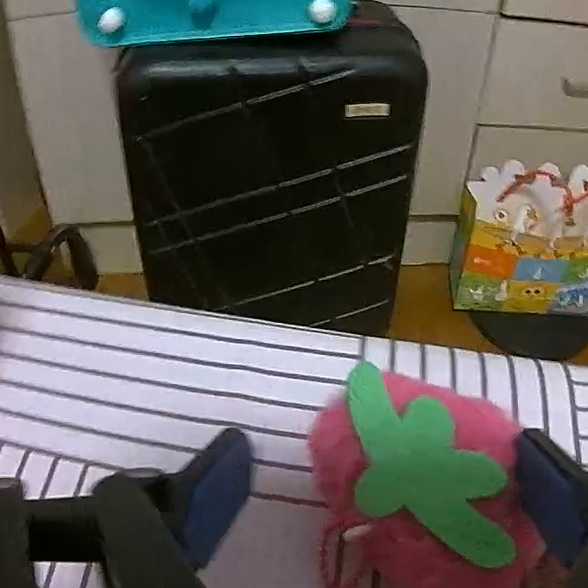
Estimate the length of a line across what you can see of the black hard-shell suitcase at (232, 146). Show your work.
Real size ≈ 34.1 cm
Edges: (121, 130), (413, 174)
Apparent size = √((413 − 121)² + (174 − 130)²) = 295 px
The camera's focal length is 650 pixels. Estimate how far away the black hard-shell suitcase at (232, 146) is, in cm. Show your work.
Distance from the camera = focal length × real size / apparent size = 650 × 34.1 / 295 = 75.1 cm
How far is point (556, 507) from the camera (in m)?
0.112
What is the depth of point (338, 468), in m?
0.158
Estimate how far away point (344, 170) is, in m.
0.739
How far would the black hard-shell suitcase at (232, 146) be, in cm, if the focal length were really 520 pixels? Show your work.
Distance from the camera = focal length × real size / apparent size = 520 × 34.1 / 295 = 60.1 cm
